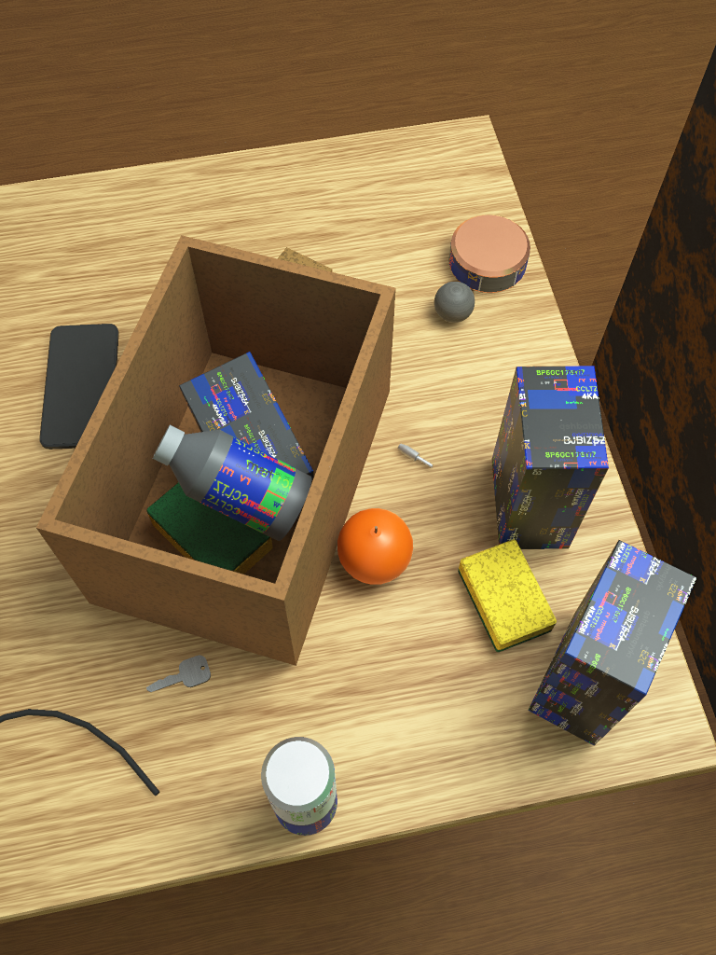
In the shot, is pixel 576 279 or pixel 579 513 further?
pixel 576 279

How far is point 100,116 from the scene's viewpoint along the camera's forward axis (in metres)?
2.100

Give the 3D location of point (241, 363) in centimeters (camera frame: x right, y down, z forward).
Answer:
(-10.2, -10.0, 86.3)

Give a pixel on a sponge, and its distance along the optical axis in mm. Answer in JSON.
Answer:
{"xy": [506, 595], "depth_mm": 880}

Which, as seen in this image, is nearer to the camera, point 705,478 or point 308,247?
point 308,247

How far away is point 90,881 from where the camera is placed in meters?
0.796

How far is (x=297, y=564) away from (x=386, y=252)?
0.475 meters

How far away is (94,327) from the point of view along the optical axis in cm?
103.3

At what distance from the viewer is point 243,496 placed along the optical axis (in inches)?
30.48

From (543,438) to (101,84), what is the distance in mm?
1732

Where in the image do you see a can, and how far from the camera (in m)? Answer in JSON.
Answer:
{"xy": [300, 784], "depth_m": 0.701}

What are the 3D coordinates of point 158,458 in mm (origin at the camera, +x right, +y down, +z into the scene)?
(-158, -15, 778)

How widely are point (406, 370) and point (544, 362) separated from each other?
14.4 centimetres

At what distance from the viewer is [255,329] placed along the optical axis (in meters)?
0.962

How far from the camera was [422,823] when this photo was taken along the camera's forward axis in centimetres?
81.7

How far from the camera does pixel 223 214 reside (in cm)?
111.4

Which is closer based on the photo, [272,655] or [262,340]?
[272,655]

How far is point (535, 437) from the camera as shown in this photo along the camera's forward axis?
794 mm

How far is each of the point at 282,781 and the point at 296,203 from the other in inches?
26.57
